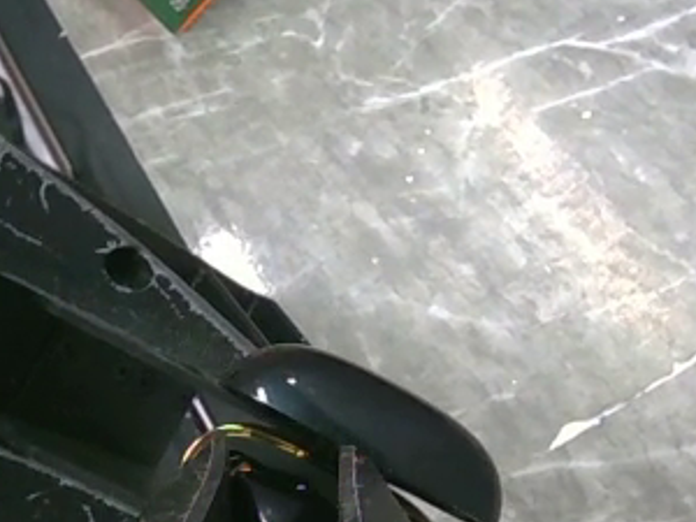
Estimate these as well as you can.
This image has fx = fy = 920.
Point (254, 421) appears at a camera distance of 158 millimeters.
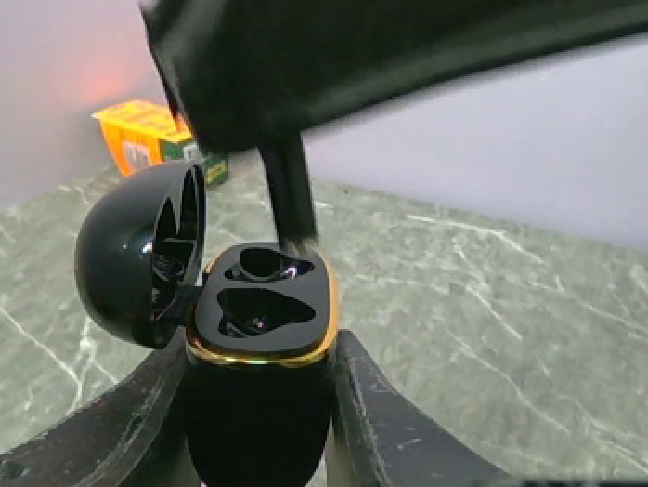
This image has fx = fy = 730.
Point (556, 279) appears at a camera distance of 644 millimeters.
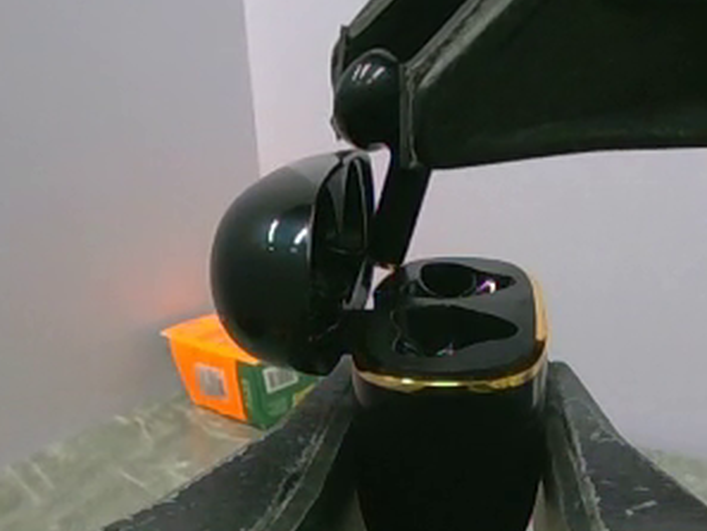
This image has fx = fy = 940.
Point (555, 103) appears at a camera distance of 133 millimeters.
